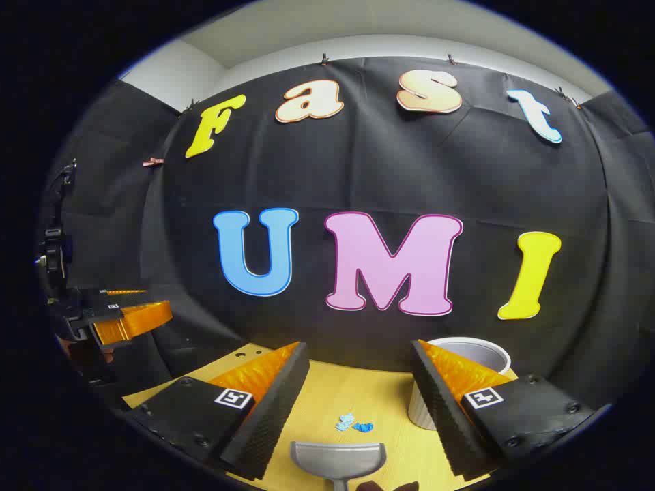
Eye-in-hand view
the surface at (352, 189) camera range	54.3 cm
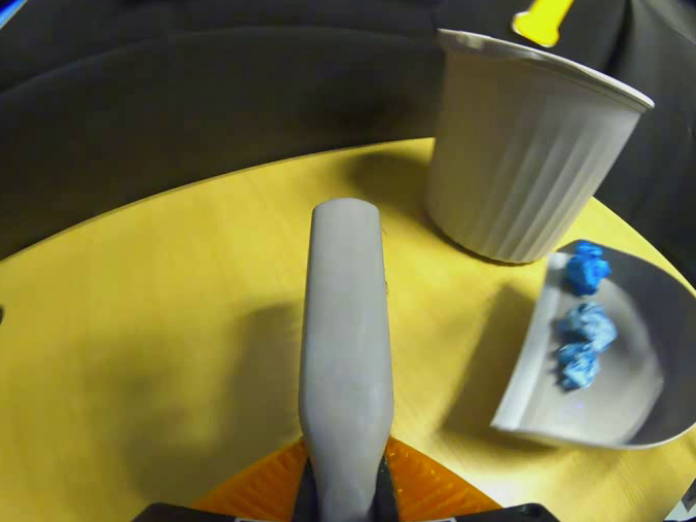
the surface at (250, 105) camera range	32.2 cm
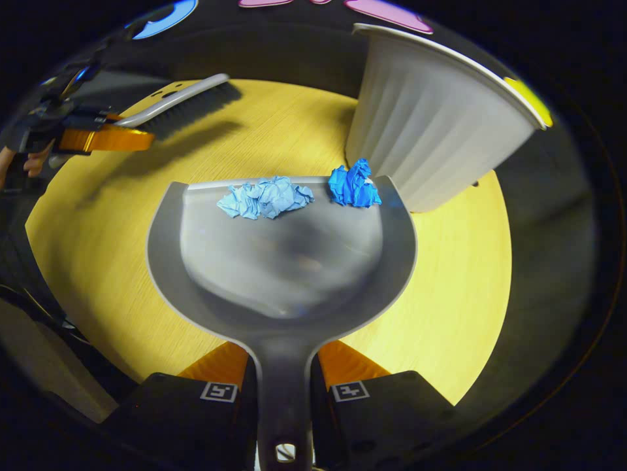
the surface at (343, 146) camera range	27.8 cm
